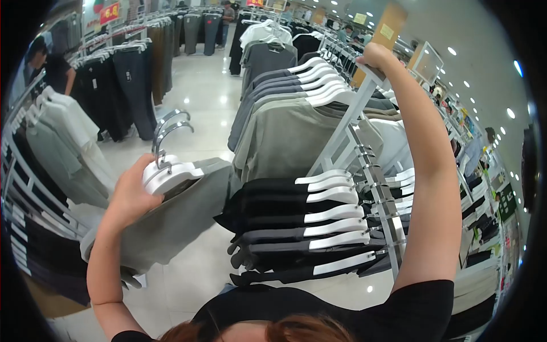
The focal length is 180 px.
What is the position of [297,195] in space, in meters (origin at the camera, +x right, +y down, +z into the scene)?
(0.073, 0.068, 0.431)

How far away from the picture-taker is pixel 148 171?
0.219 meters

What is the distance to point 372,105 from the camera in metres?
0.611

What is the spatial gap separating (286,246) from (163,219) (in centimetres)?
28.5

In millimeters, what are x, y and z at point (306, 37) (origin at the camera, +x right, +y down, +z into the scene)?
(475, -1625, 1690)

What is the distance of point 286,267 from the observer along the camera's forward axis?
604mm

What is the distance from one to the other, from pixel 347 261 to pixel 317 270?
0.218 ft

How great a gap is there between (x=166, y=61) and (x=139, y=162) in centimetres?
206.8

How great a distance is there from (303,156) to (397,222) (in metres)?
0.386

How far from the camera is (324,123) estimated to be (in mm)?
455

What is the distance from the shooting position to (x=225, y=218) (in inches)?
21.44

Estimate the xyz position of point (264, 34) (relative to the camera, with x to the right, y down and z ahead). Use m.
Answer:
(-0.034, -1.361, 1.390)

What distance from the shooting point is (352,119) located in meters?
0.376

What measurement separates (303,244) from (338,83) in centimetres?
42.3

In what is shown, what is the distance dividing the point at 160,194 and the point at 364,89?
1.477ft

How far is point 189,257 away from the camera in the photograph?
3.538ft

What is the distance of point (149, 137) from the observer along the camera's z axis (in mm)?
1780

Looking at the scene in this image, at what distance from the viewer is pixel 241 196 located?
1.574 ft
